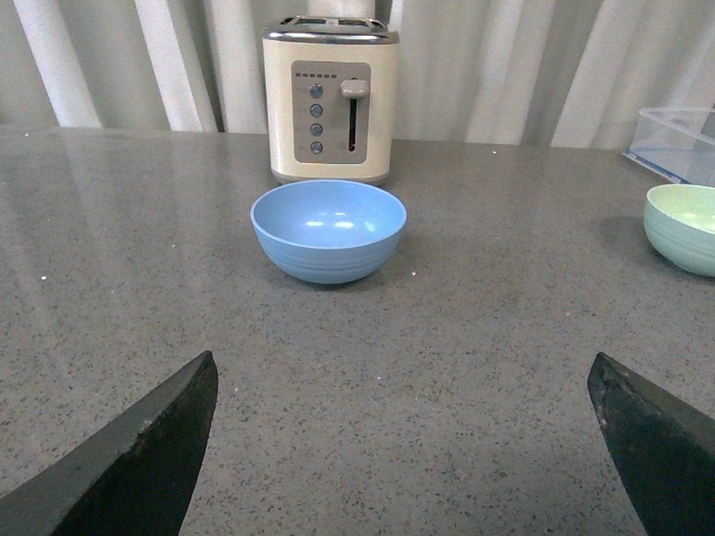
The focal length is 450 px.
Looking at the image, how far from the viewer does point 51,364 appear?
296mm

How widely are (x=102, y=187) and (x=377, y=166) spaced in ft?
1.13

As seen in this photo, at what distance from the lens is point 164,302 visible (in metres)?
0.36

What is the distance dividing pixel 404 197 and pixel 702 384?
1.176ft

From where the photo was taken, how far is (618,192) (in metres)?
0.61

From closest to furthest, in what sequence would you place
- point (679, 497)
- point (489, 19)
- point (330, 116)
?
point (679, 497) < point (330, 116) < point (489, 19)

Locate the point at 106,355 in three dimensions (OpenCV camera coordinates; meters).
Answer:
(-0.173, 0.056, 0.305)

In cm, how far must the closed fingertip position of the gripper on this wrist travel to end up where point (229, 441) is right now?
18.6

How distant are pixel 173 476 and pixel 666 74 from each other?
918 millimetres

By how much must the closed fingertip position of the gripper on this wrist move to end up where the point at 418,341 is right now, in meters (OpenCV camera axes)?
(0.037, 0.028, 0.230)

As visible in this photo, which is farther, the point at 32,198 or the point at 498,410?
the point at 32,198

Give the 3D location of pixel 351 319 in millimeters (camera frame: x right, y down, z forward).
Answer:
(-5, 35, 350)

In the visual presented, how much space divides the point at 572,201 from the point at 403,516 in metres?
0.49

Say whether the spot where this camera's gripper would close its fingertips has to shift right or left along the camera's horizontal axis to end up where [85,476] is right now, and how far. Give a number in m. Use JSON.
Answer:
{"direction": "left", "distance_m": 0.048}

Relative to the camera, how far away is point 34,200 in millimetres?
514

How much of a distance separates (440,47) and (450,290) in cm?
48.0

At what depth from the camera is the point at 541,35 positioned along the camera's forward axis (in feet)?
2.21

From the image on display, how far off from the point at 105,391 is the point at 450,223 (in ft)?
1.21

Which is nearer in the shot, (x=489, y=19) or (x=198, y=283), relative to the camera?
(x=198, y=283)

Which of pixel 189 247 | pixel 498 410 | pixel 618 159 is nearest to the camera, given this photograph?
pixel 498 410

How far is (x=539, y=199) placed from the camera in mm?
574

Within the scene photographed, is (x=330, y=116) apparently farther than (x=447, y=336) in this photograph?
Yes

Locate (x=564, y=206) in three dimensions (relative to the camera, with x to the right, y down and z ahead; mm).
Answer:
(261, -87, 559)

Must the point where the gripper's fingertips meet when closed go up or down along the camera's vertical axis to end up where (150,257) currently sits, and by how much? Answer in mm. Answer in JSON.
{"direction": "up", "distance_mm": 38}

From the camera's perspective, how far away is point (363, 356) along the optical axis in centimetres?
31.5

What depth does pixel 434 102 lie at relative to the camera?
0.74 m

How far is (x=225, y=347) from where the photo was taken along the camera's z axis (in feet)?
1.04
